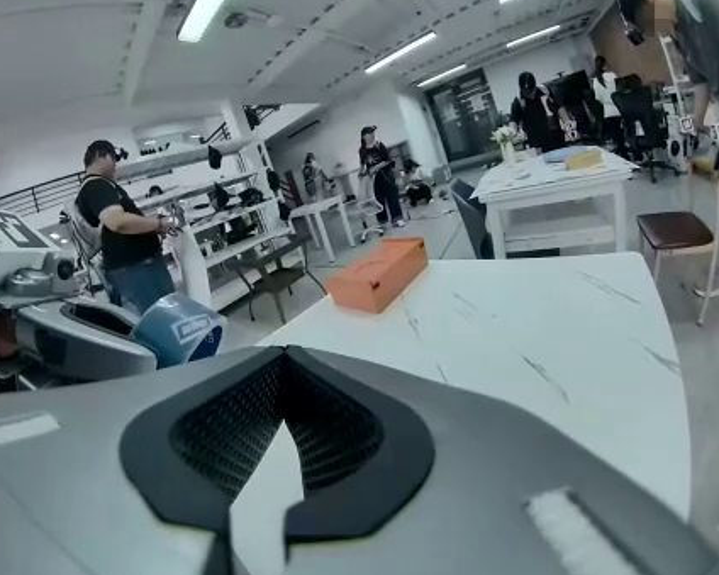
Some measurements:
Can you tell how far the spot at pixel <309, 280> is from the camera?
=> ~2.9 m
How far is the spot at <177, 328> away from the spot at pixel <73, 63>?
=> ~3.0 m
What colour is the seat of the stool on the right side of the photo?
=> Dark reddish brown
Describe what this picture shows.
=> A gripper is in front of a white marble-patterned table with an orange box on it, in a bright workshop-like room where several people are standing or working among tables, shelves and chairs.
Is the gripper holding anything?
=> No, the gripper isn't holding anything.
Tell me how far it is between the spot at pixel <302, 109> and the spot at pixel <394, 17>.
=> ~2.3 m
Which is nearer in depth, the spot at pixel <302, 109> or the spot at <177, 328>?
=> The spot at <177, 328>
